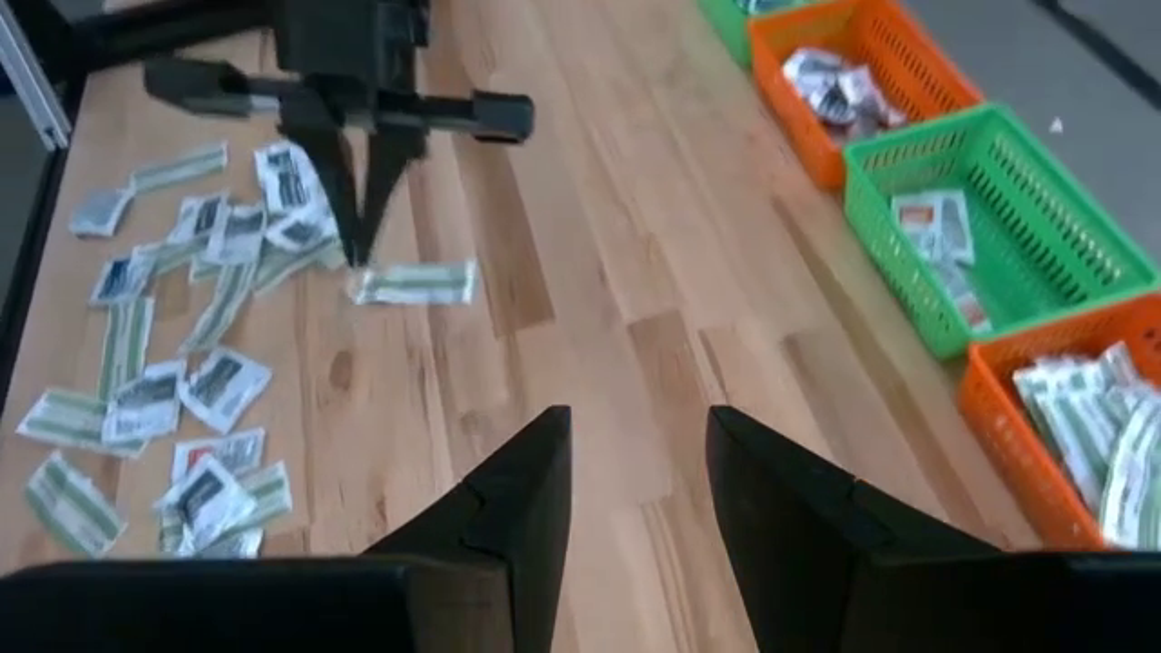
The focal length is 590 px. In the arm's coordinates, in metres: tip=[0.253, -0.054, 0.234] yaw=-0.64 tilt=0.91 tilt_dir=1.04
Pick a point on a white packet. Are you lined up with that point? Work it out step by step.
White packet: at (227, 381)
Going straight down, the gripper lands at: (676, 594)
Gap right in the image: about -0.300 m
Gap up in the image: about 0.137 m
Image right, in the arm's axes = (cos(yaw), sin(yaw)) = (cos(-0.64), sin(-0.64)) = (0.802, -0.597)
Image up, in the arm's axes = (-sin(yaw), cos(yaw)) = (0.597, 0.802)
Move = gap right * image right + gap up * image up = -0.300 * (0.802, -0.597) + 0.137 * (0.597, 0.802) = (-0.159, 0.289) m
New position = tip + move = (0.253, -0.054) + (-0.159, 0.289) = (0.094, 0.235) m
Length of the move = sqrt((-0.159)^2 + 0.289^2) = 0.330 m
Lined up (within 0.02 m)? 0.330 >= 0.02, so no
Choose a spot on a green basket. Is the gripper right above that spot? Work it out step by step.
Green basket: at (1062, 263)
Going straight down, the gripper lands at: (676, 594)
Gap right in the image: about 0.250 m
Gap up in the image: about 0.180 m
Image right, in the arm's axes = (cos(yaw), sin(yaw)) = (cos(-0.64), sin(-0.64)) = (0.802, -0.597)
Image up, in the arm's axes = (-sin(yaw), cos(yaw)) = (0.597, 0.802)
Move = gap right * image right + gap up * image up = 0.250 * (0.802, -0.597) + 0.180 * (0.597, 0.802) = (0.308, -0.005) m
New position = tip + move = (0.253, -0.054) + (0.308, -0.005) = (0.561, -0.059) m
Length of the move = sqrt(0.308^2 + (-0.005)^2) = 0.308 m
Lined up (within 0.02 m)? 0.308 >= 0.02, so no
